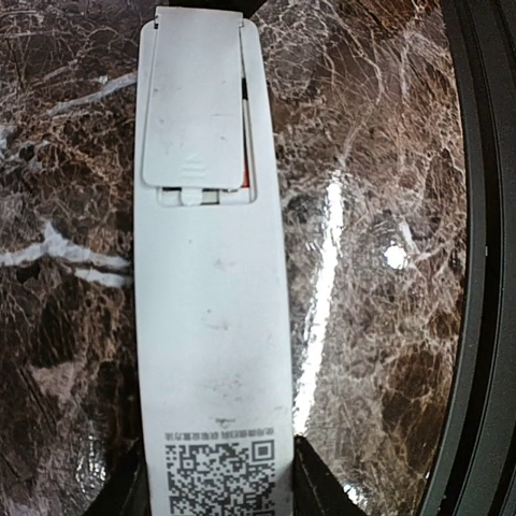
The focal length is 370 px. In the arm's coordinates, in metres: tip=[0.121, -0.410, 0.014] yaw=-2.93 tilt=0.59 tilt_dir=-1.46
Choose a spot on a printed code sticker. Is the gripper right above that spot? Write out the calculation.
Printed code sticker: at (220, 478)
Where the gripper would land: (222, 454)
Offset right in the image ≈ -0.001 m
Offset up in the image ≈ 0.000 m
Image right, in the arm's axes = (cos(yaw), sin(yaw)) = (cos(-2.93), sin(-2.93)) = (-0.978, -0.210)
Image up, in the arm's axes = (-sin(yaw), cos(yaw)) = (0.210, -0.978)
Move = offset right · image right + offset up · image up = -0.001 · (-0.978, -0.210) + 0.000 · (0.210, -0.978) = (0.001, 0.000) m
Goal = tip + move = (0.121, -0.410) + (0.001, 0.000) = (0.122, -0.410) m
Length of the move = √(0.001² + 0.000²) = 0.001 m
Lined up (within 0.02 m)? 0.001 < 0.02, so yes
